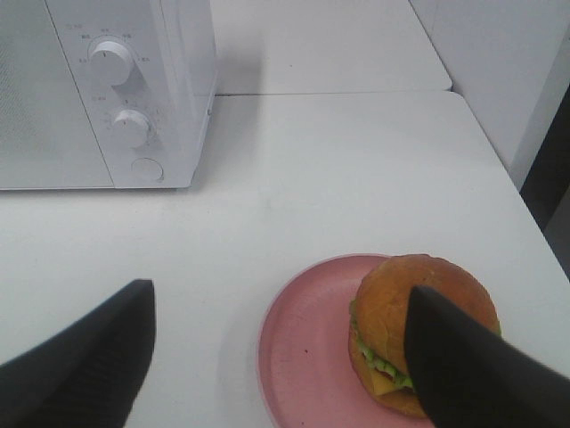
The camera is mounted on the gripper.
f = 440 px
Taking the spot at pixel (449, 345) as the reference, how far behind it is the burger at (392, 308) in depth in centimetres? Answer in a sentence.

It's 18.3 centimetres farther away.

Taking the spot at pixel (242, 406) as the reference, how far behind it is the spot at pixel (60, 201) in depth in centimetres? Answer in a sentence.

It's 17.2 centimetres farther away.

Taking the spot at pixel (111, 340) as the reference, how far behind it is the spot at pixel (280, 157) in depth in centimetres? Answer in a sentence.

It's 47.3 centimetres farther away.

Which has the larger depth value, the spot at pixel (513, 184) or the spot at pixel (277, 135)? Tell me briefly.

Probably the spot at pixel (277, 135).

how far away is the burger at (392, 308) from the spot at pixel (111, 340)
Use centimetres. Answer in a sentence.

It comes to 22.2 centimetres.

